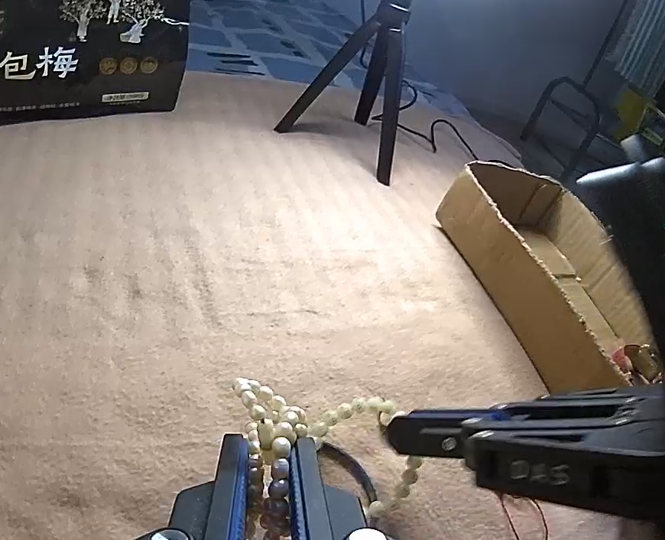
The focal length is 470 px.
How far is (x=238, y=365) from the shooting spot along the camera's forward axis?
0.803 ft

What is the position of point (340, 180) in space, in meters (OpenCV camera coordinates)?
(0.009, -0.084, 0.435)

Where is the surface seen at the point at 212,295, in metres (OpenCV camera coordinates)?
(-0.072, 0.015, 0.276)

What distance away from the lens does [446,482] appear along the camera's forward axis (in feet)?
0.769

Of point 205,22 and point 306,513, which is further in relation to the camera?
point 205,22

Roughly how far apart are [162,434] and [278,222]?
193 mm

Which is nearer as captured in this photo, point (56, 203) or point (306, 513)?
point (306, 513)

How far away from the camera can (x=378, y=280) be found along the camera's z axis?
1.115ft

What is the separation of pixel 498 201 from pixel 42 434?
431 millimetres

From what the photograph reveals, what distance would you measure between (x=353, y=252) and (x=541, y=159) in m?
1.844

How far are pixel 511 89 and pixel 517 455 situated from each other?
2.306 meters

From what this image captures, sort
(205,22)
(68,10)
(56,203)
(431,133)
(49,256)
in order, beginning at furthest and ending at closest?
(205,22) > (431,133) > (68,10) > (56,203) > (49,256)

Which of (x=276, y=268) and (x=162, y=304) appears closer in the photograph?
(x=162, y=304)

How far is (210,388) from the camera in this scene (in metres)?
0.228

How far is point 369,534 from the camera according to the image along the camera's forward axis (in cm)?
7.6

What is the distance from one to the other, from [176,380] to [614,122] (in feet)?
7.612

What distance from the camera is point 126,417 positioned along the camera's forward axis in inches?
7.90

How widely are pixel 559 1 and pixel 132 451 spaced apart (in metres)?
2.370

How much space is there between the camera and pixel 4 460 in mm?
160

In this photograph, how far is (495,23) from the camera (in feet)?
5.858

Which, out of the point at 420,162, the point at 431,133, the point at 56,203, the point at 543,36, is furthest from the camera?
the point at 543,36

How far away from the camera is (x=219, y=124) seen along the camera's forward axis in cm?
44.8

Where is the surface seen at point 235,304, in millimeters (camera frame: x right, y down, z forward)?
(-58, 20, 278)
